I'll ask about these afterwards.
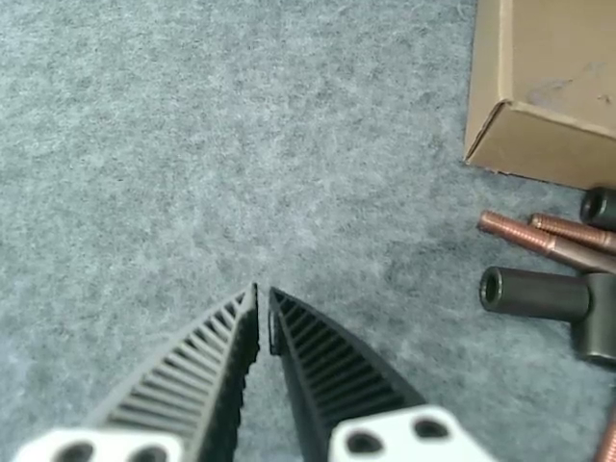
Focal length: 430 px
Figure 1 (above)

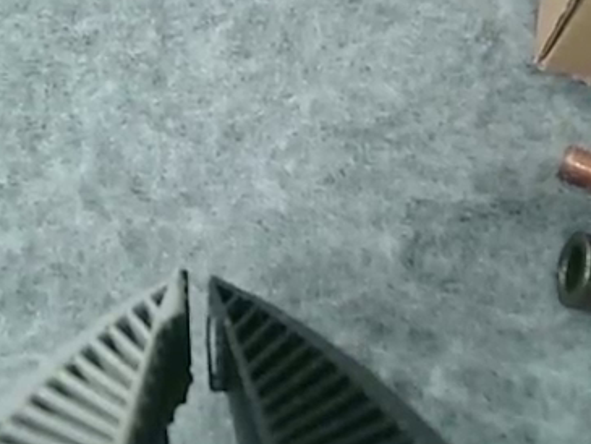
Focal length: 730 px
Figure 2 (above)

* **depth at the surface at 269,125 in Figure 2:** 17.6 cm
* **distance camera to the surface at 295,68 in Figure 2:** 18.1 cm
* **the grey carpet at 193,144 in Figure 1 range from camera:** 19.1 cm
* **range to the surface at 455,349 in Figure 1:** 16.2 cm
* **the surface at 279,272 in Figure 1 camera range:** 17.1 cm
